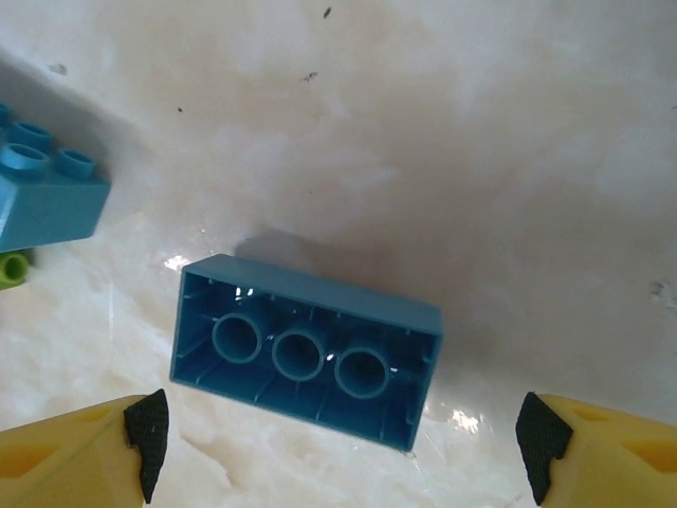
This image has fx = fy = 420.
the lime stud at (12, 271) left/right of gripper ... Left.
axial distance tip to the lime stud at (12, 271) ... 0.047 metres.
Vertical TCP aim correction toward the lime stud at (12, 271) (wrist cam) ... Up.
